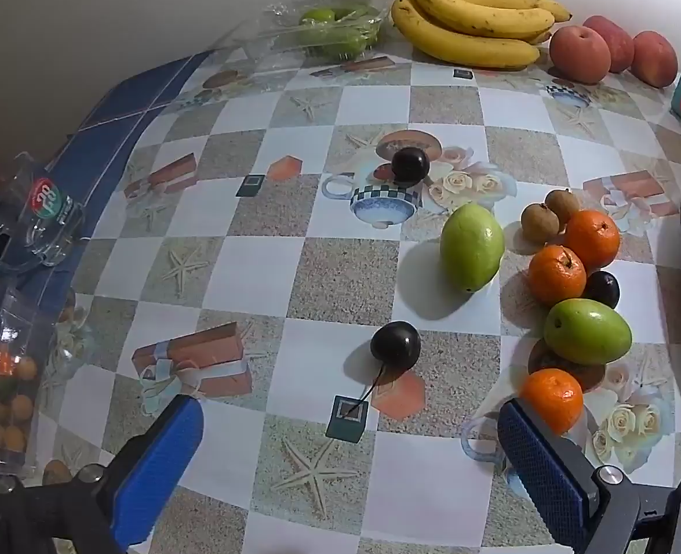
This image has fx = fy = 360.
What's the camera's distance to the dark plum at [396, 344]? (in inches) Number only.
7.3
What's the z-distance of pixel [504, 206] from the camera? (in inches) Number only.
9.2
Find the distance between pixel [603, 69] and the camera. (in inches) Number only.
10.1
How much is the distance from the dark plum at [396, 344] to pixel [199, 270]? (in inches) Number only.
6.3
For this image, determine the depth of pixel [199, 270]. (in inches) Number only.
10.1
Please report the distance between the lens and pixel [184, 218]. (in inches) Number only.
11.3
